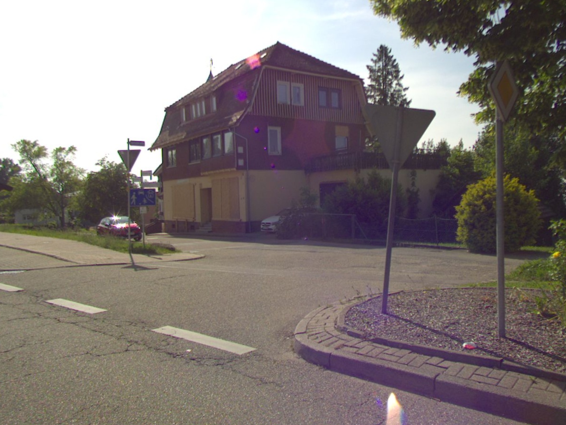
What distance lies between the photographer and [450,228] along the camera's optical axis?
28.2 metres

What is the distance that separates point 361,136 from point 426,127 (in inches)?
1206

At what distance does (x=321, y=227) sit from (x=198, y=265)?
11.7 meters

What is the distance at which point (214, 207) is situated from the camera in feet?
108

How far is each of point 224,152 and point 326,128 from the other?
300 inches

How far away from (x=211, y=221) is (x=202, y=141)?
547 cm

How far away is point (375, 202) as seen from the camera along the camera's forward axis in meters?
25.1

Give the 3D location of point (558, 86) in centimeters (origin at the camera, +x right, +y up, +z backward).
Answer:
(292, 130, -497)

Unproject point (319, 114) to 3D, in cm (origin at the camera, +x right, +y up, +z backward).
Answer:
(258, 669, -3302)

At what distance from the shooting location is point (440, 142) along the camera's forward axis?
2164 inches

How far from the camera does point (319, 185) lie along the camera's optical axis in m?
31.6

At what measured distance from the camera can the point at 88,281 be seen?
10.4 m

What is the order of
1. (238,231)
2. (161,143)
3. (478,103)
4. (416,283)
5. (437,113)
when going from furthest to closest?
(161,143)
(238,231)
(416,283)
(478,103)
(437,113)

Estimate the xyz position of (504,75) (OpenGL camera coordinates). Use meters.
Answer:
(2.22, 1.34, -4.69)

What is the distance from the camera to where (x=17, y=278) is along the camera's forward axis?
11227 millimetres

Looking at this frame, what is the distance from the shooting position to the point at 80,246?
689 inches

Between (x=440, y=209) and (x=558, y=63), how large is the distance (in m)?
30.3

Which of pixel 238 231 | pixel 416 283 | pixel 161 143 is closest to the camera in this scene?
pixel 416 283

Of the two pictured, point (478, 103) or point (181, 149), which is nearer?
point (478, 103)

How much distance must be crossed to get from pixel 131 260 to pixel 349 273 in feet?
22.4

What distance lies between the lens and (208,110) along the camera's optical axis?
111 feet

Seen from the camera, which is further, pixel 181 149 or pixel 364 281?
pixel 181 149

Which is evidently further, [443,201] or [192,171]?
[192,171]
